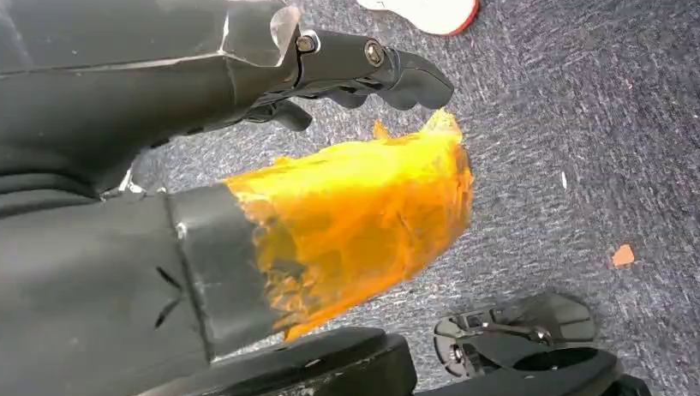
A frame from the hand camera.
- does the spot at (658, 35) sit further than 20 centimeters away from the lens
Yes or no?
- Yes
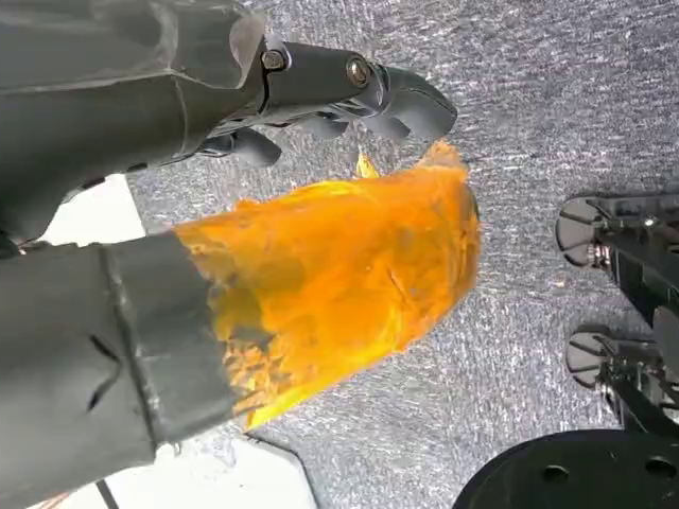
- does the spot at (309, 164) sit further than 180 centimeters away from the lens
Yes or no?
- No
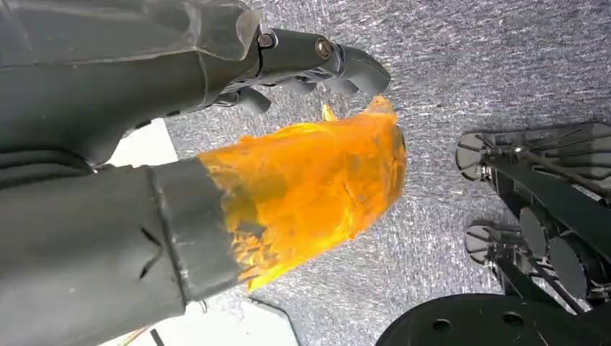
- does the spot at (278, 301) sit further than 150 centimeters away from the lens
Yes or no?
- No
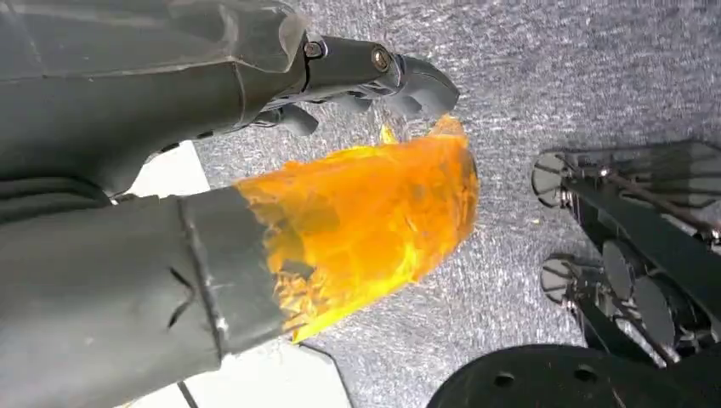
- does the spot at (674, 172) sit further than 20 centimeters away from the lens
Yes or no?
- Yes
